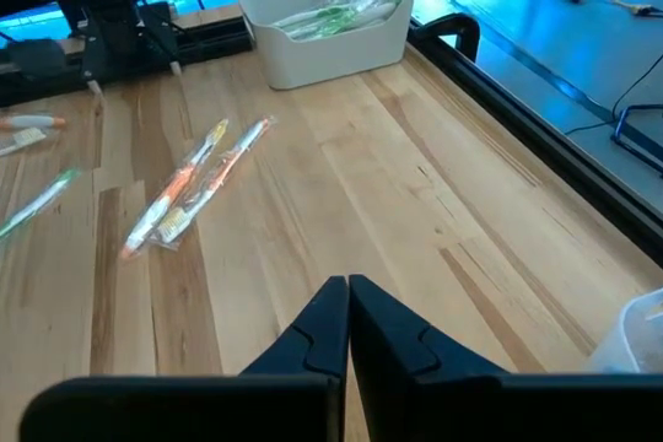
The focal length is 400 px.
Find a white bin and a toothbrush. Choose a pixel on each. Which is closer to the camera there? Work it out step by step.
White bin: pixel (300, 63), depth ~ 45.7 cm
Toothbrush: pixel (155, 214), depth ~ 35.3 cm
Compare the depths: 35.3 < 45.7
Closer: toothbrush
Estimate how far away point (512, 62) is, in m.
2.087
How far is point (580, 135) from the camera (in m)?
1.663
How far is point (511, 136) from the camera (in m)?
0.395
